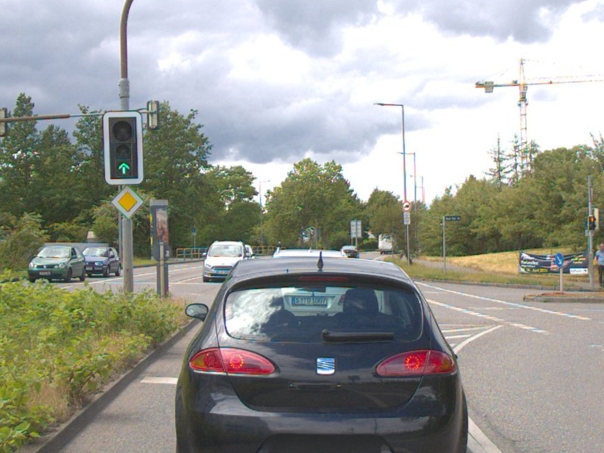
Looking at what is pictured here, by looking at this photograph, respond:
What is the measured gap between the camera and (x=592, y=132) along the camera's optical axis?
54.0m

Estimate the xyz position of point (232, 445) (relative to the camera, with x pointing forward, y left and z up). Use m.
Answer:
(5.17, 0.37, -1.10)

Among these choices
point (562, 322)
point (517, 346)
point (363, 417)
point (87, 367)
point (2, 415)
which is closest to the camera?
point (363, 417)

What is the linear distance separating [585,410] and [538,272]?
1553 inches

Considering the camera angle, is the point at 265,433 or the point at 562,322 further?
the point at 562,322

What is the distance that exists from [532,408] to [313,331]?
4494mm

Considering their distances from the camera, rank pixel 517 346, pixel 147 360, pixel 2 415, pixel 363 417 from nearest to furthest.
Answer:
pixel 363 417, pixel 2 415, pixel 147 360, pixel 517 346

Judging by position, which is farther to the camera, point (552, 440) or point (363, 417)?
point (552, 440)

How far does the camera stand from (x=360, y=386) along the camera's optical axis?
17.1 feet

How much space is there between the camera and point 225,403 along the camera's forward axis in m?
5.22

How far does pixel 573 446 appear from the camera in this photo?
781cm

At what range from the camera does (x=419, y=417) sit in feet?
17.1

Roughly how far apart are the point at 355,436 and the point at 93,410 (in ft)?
13.5

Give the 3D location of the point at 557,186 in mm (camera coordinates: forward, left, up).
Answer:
(52336, -13519, 2000)

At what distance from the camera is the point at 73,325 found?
12.3m

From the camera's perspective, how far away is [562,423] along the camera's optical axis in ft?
29.1

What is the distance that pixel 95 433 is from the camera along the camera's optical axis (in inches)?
319

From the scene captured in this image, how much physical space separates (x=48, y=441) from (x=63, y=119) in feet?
92.3

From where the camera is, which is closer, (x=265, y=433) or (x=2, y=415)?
(x=265, y=433)

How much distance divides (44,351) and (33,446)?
3378 millimetres

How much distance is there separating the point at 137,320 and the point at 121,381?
3.90 metres

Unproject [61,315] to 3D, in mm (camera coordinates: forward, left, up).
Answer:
(11736, 2870, -1014)

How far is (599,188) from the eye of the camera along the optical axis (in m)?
44.1
